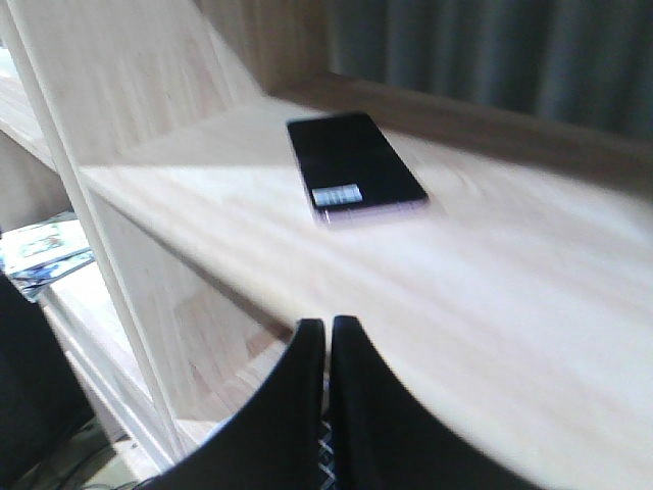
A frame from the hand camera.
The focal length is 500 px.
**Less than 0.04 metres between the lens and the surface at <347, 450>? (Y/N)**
N

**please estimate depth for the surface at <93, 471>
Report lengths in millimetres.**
1367 millimetres

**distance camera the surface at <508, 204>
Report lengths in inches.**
12.9 inches

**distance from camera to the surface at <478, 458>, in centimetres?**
6.5 centimetres

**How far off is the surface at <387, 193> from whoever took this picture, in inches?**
13.3 inches

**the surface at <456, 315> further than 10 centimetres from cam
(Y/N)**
Y

